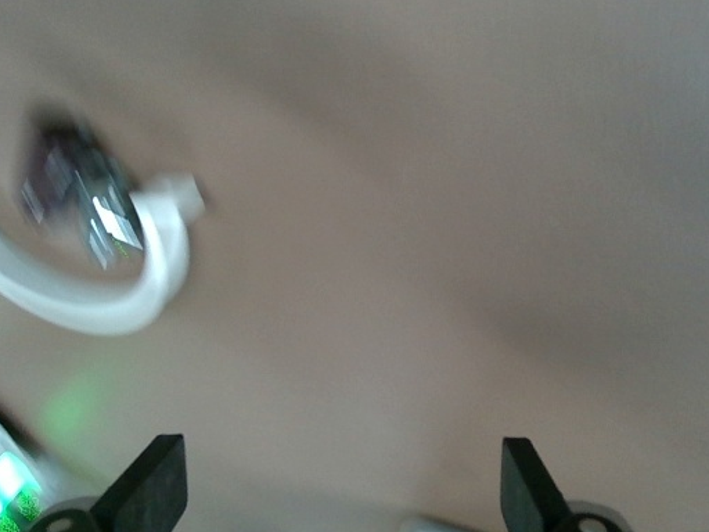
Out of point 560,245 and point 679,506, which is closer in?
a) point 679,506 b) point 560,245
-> b
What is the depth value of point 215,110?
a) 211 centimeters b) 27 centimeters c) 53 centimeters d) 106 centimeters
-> b
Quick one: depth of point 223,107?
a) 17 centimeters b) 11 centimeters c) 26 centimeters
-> c
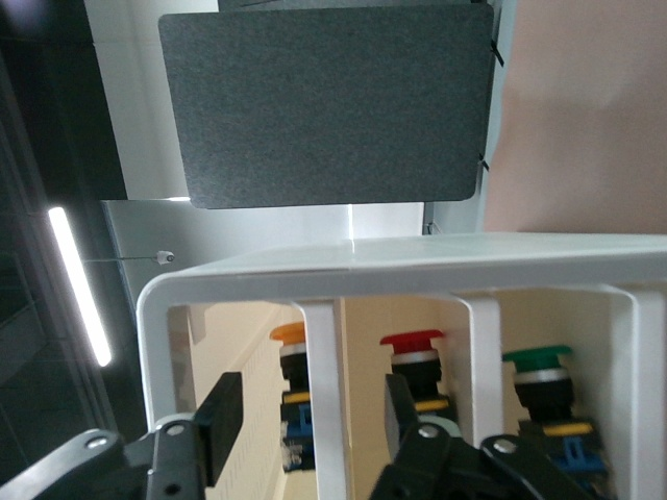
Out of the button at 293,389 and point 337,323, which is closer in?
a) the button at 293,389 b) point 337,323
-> b
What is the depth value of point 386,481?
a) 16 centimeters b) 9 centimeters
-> b
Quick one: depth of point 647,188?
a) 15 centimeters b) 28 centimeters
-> b
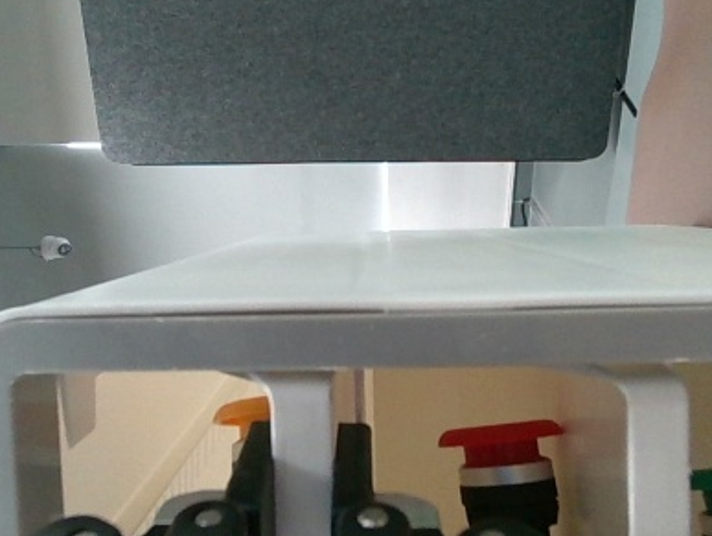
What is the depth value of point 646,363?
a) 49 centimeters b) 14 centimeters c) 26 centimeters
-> b
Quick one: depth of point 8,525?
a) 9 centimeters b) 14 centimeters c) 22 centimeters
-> b
